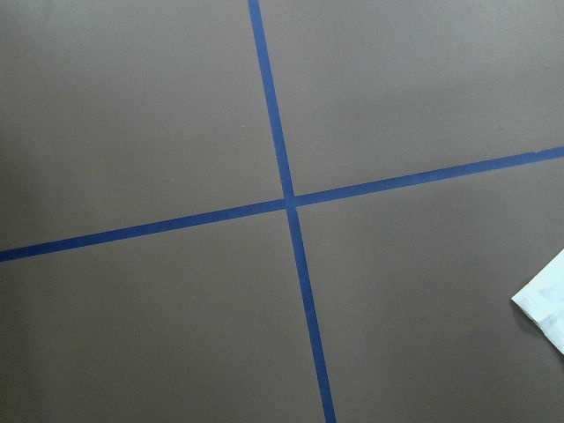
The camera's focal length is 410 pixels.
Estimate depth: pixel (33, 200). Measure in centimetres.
38.2 cm
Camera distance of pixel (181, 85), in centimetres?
38.0 cm
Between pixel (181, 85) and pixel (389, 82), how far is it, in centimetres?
19.1 cm
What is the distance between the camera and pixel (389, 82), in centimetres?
37.8 cm
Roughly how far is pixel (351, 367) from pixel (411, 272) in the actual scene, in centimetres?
10.4 cm
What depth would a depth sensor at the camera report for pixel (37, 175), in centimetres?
38.2 cm
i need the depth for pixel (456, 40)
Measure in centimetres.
37.7 cm
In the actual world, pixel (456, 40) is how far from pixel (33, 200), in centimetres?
41.9 cm
